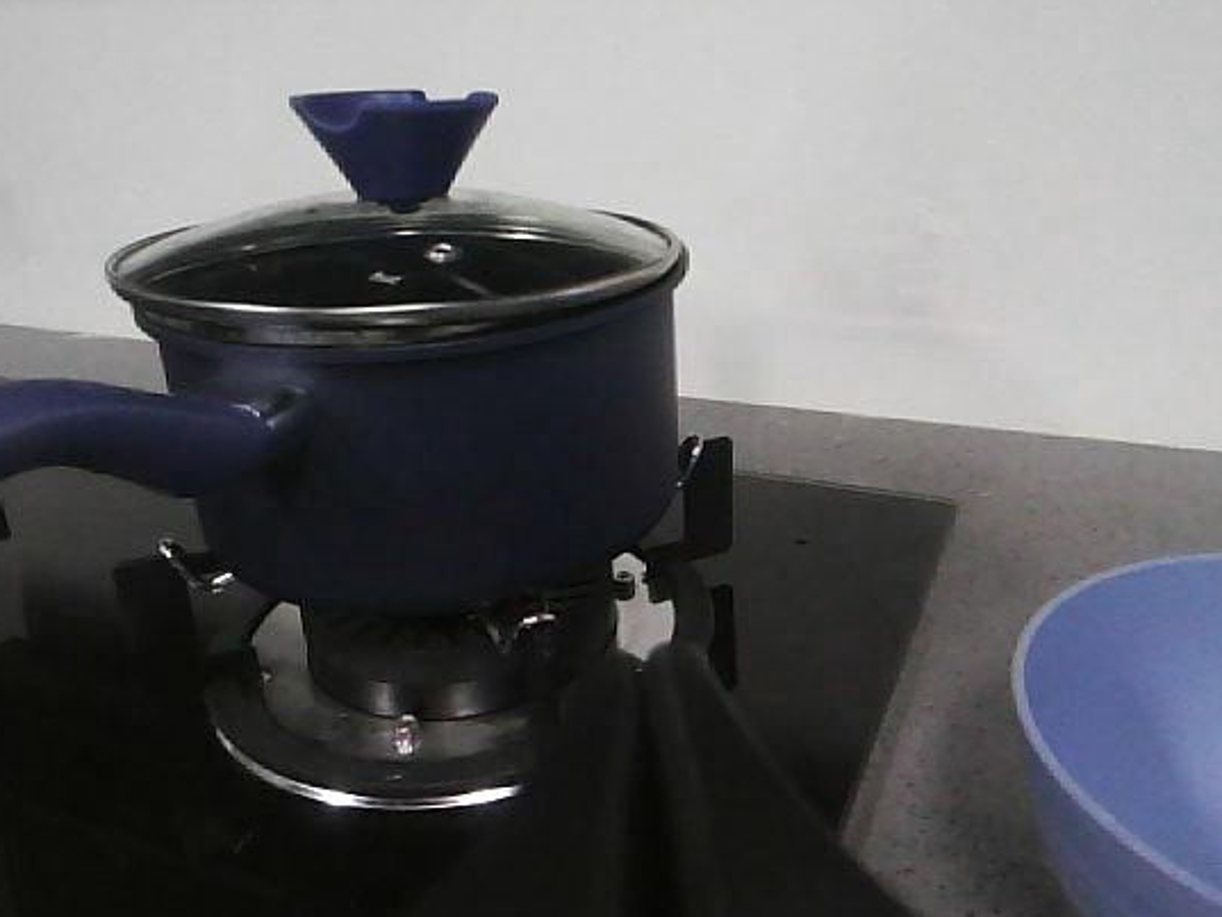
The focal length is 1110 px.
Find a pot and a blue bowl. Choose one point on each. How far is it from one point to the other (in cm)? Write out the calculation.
Pot: at (417, 417), depth: about 29.0 cm
Blue bowl: at (1195, 686), depth: about 31.6 cm
Offset across the image: about 22.7 cm
Depth offset = 31.6 - 29.0 = 2.6 cm
Total distance = sqrt(offset across the image^2 + depth offset^2) = sqrt(22.7^2 + 2.6^2) = 22.8 cm
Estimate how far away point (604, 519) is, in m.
0.330
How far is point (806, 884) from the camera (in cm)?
7.2
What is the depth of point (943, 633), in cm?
41.6
